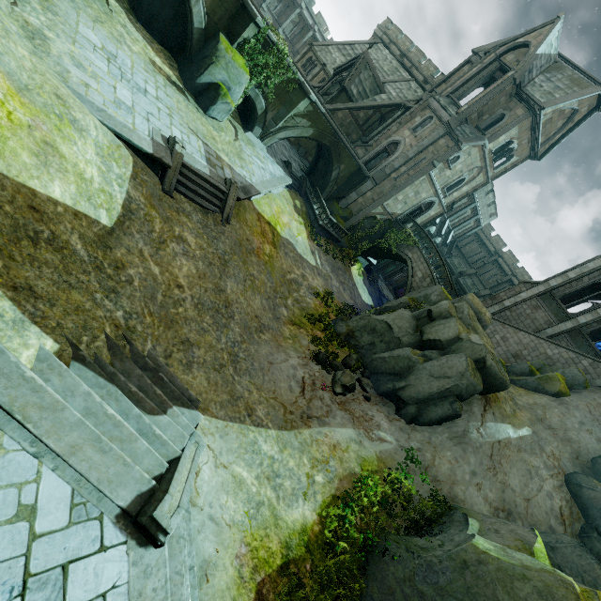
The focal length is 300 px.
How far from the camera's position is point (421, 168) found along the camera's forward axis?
87.4ft

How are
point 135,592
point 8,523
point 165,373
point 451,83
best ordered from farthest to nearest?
point 451,83 → point 165,373 → point 135,592 → point 8,523

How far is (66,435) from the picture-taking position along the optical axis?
500 cm

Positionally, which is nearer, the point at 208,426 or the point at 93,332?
the point at 93,332

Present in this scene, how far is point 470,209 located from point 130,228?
39835mm

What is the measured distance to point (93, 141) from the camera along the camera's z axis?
9023 mm

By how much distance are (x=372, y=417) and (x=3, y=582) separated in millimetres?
11293

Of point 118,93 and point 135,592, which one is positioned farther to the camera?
point 118,93

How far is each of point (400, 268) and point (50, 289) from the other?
137 feet

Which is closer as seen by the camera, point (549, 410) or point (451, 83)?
point (549, 410)

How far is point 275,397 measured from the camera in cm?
1120

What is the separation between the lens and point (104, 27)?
12688 millimetres

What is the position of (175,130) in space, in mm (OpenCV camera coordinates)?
(-5492, -7425, 13164)

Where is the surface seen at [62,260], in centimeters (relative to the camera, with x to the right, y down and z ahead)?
(-537, -90, 678)

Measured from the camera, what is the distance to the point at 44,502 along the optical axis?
4453 millimetres

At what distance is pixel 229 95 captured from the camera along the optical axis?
1684 centimetres

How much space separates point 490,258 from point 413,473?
4201 cm

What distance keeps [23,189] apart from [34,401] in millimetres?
4529

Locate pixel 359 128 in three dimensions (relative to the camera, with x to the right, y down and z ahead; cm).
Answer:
(625, -1835, 3200)

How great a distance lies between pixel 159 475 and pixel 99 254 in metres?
5.68

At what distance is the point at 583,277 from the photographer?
23.5m

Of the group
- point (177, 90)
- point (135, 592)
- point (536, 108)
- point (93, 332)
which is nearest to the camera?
point (135, 592)

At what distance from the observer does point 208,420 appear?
333 inches
